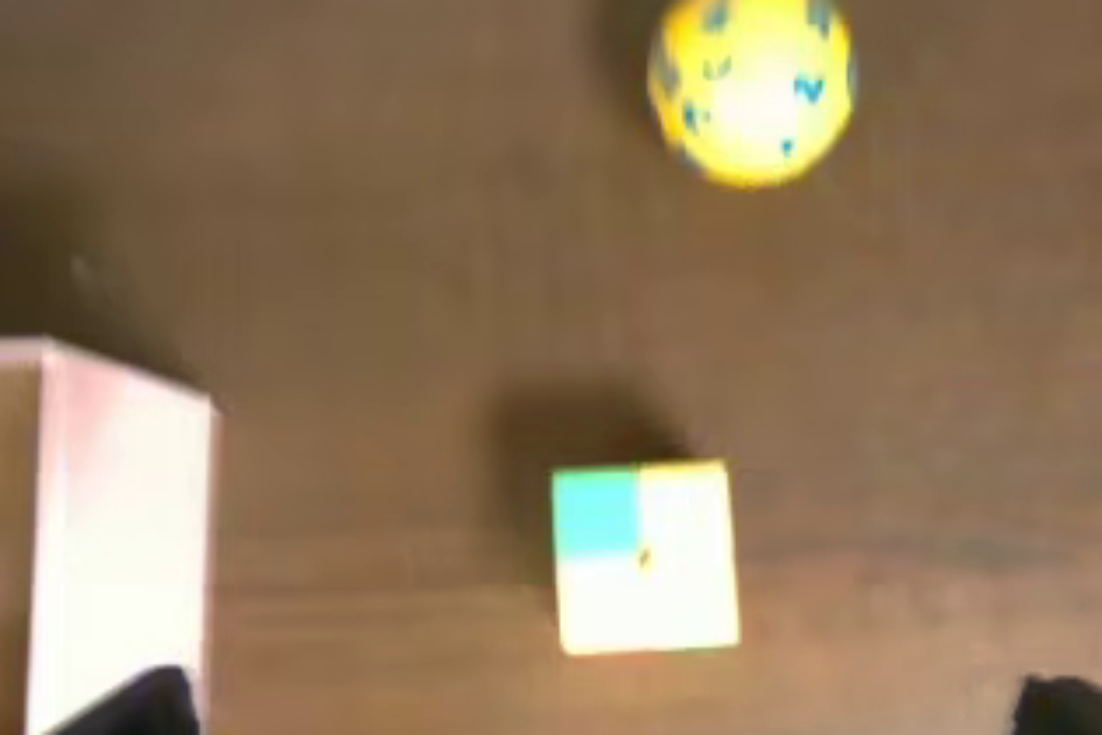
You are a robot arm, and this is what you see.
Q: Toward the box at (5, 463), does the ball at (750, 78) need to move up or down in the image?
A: down
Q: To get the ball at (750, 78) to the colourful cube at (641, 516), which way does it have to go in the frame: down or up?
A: down
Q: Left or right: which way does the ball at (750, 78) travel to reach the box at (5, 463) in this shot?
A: left
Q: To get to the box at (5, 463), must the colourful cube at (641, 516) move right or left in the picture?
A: left
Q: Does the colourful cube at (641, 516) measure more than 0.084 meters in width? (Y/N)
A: N
